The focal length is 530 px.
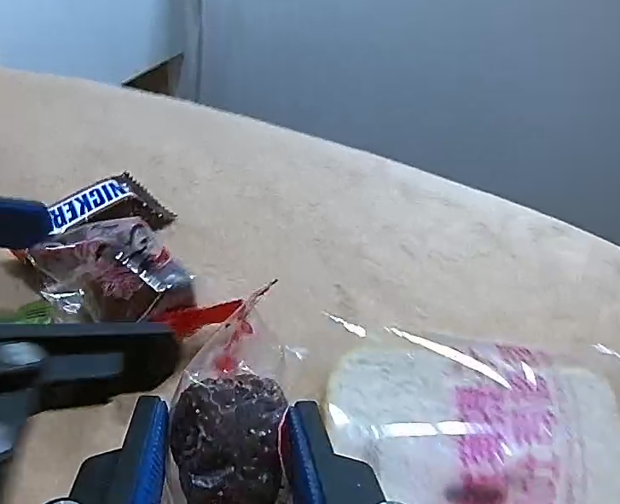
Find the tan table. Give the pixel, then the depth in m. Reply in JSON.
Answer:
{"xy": [473, 254], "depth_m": 0.250}

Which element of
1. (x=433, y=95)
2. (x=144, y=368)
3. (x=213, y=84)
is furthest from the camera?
(x=213, y=84)

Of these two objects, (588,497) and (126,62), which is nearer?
(588,497)

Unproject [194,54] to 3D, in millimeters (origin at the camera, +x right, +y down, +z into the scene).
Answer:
(-174, -318, 785)

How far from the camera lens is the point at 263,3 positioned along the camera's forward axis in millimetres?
695

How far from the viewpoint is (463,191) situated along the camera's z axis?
0.294 meters

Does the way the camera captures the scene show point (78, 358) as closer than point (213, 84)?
Yes

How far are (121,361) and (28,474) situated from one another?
66 millimetres

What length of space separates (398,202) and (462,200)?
0.040 meters

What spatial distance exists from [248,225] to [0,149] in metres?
0.173

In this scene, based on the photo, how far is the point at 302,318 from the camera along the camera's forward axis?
0.206 m

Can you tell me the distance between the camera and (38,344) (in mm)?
98

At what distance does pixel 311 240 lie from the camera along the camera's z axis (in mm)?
243

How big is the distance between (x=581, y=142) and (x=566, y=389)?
59.0 cm

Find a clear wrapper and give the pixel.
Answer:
(228,460)

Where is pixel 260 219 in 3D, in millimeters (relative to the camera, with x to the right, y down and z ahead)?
(-23, -16, 250)

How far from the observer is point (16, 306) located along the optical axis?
19.0 cm

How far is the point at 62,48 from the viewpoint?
557 millimetres

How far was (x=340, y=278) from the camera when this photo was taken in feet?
0.742
